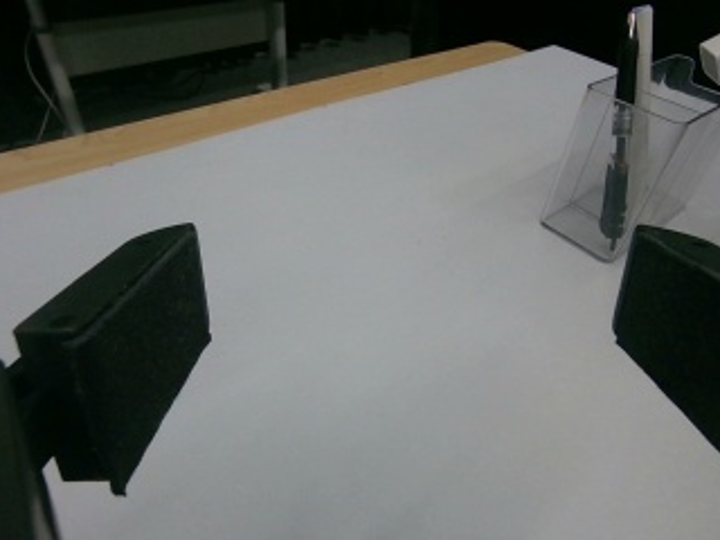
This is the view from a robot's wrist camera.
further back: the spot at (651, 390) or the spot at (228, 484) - the spot at (651, 390)
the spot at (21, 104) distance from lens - 160.3 cm
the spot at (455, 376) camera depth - 25.2 cm
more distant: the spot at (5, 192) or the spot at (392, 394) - the spot at (5, 192)
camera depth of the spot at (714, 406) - 7.4 cm
